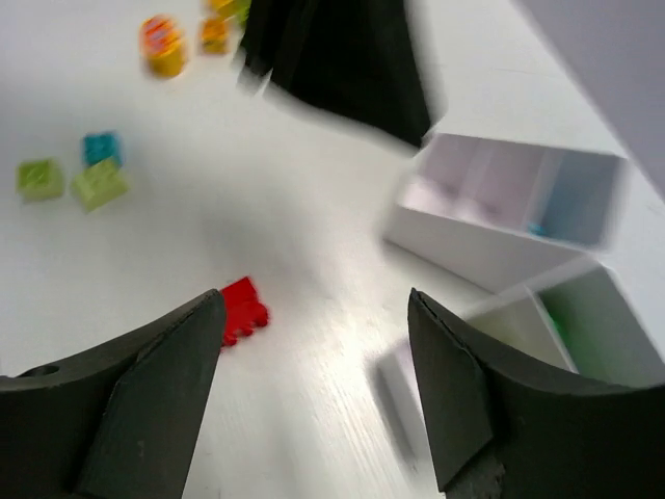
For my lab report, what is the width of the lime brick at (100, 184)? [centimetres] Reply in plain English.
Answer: 4.9 cm or so.
